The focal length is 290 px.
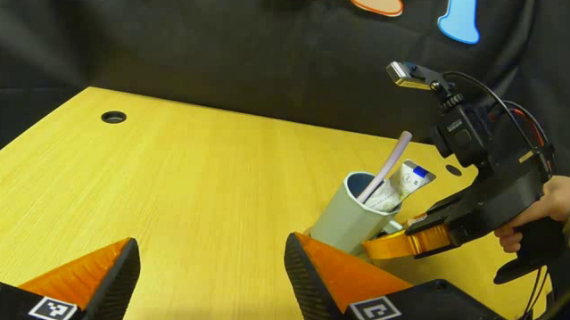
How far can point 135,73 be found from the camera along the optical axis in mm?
560

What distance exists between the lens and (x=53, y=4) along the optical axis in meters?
0.373

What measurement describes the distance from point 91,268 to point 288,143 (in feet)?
1.768

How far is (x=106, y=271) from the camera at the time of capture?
9.1 cm

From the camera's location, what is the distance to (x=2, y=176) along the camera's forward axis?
0.894 feet

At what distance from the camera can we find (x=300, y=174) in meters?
0.525

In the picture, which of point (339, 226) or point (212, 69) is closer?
point (339, 226)

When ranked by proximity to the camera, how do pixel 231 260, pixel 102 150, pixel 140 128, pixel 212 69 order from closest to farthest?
1. pixel 231 260
2. pixel 102 150
3. pixel 140 128
4. pixel 212 69

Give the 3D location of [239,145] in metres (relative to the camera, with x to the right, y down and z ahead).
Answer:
(-0.089, -0.032, 0.558)

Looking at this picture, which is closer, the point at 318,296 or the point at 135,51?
the point at 318,296

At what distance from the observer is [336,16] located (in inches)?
21.81

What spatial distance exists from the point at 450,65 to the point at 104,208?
87.6cm

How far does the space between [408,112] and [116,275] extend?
79.6 centimetres

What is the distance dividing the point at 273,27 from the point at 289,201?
0.404 m

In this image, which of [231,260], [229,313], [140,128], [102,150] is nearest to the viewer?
[229,313]

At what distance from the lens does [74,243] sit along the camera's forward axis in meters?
0.254

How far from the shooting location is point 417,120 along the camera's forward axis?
763 millimetres

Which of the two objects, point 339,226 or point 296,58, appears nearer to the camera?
point 339,226

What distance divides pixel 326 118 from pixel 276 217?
1.300 ft

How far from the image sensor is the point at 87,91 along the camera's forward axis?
1.837ft

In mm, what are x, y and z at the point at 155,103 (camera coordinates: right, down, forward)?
(-298, -146, 601)

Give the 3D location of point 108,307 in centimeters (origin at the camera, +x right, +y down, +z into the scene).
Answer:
(-5.8, 6.5, 7.7)

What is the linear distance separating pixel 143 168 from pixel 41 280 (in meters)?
0.371
